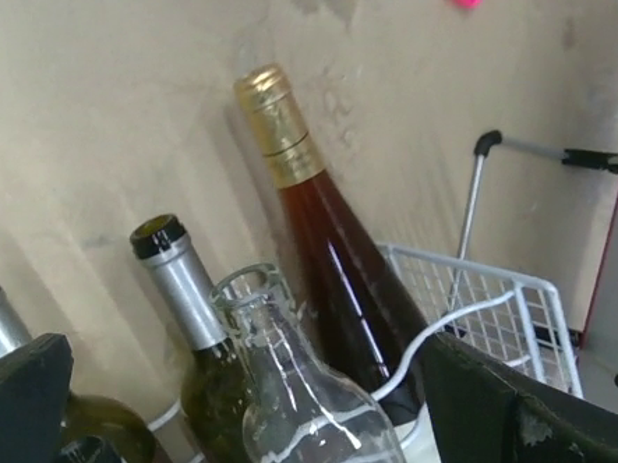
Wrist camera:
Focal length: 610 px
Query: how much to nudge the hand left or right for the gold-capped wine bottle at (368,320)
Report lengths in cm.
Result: right: 7.0
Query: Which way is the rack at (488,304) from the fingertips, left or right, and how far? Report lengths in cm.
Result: right: 12.5
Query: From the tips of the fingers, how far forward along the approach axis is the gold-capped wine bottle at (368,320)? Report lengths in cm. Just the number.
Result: 12.1
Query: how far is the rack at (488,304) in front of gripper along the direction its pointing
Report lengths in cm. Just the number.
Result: 10.5
